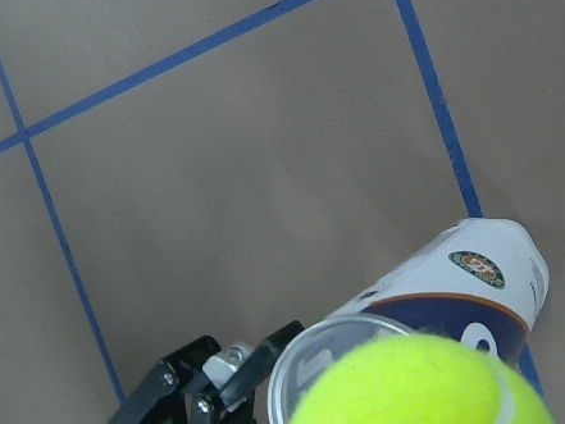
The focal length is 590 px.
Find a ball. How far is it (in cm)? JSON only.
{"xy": [406, 400], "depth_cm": 13.2}
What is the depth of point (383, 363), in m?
0.14
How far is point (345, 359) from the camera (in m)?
0.14
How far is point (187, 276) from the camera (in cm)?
51.5
